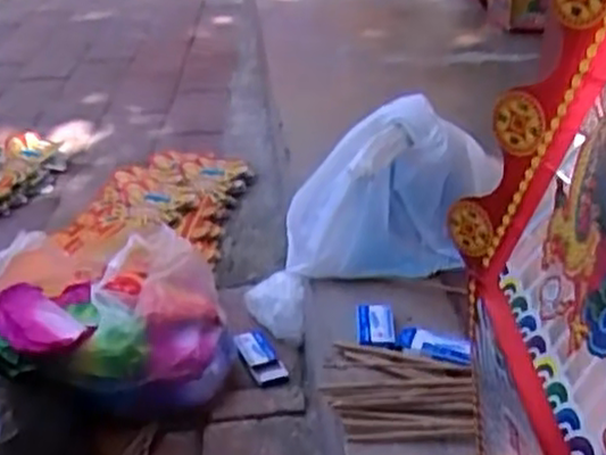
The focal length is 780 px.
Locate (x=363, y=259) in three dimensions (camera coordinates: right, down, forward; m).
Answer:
(0.071, 0.038, 0.921)

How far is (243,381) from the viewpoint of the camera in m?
0.948

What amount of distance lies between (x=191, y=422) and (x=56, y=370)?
17.9 cm

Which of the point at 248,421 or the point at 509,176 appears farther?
the point at 248,421

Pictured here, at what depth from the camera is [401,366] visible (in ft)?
2.506

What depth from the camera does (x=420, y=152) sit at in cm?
88.6

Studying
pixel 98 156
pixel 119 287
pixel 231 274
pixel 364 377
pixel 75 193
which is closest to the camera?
pixel 364 377

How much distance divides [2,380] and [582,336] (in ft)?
1.822

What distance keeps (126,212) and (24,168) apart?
0.286 metres

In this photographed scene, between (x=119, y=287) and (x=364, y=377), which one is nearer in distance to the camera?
(x=364, y=377)

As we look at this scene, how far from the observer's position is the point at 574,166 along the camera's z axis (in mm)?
363

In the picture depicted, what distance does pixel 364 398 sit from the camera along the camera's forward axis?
2.390 feet

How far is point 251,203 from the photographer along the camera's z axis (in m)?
1.399

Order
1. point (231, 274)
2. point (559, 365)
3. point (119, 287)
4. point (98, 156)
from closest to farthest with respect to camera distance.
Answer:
point (559, 365), point (119, 287), point (231, 274), point (98, 156)

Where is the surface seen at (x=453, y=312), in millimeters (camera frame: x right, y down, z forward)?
(168, 95, 880)

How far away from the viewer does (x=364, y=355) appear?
0.783 metres

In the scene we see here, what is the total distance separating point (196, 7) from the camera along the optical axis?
2775 mm

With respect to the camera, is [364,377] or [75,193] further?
[75,193]

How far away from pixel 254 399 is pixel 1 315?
1.001 feet

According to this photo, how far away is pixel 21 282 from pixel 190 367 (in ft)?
0.704

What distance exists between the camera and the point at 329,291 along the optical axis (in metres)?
0.924

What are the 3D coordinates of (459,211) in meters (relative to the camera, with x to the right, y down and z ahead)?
(0.085, -0.009, 0.428)

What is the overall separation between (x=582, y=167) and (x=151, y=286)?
1.926ft
